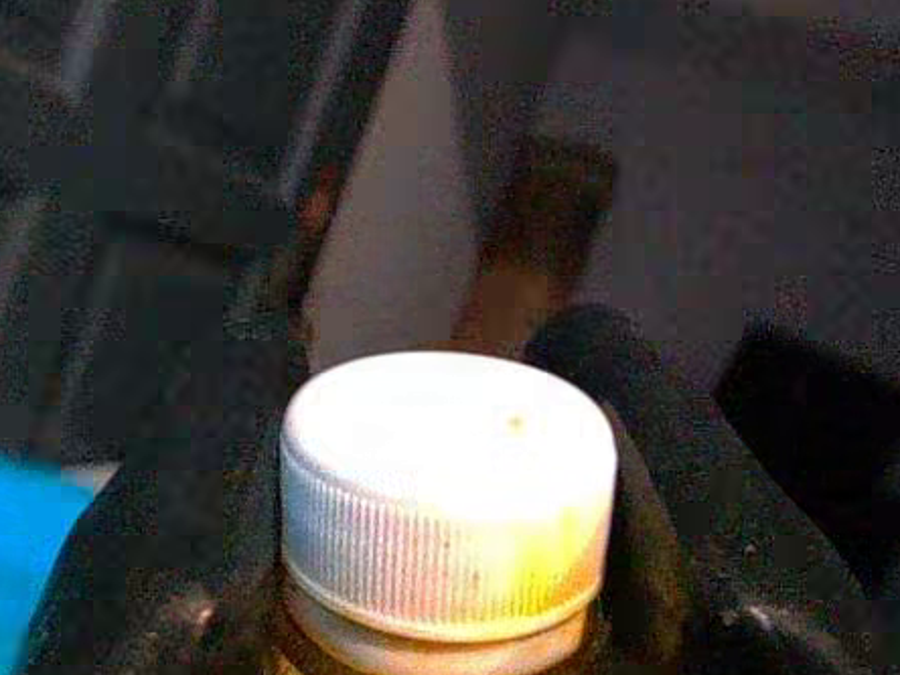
So how far away from us is the white cap in this picture? In inches, please.
Answer: 2.4 in.
0.6 in: is the white cap wider than that? Reply YES or NO.
Answer: YES.
